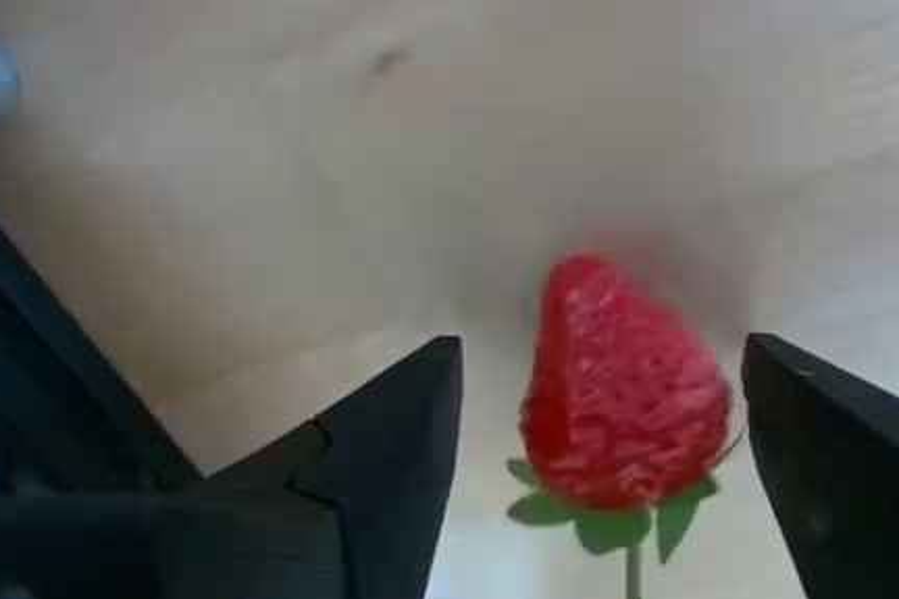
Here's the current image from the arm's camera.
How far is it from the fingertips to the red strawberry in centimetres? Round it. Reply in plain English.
2 cm.

